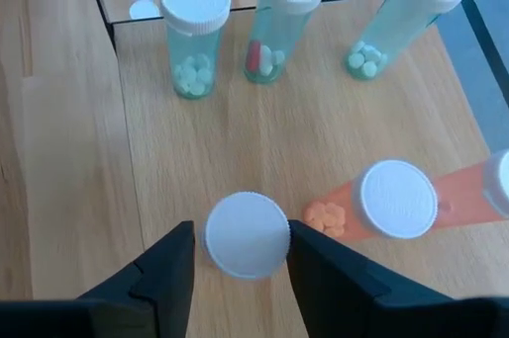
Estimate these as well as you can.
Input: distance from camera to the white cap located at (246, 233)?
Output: 3.9 in
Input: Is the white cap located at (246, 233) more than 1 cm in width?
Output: yes
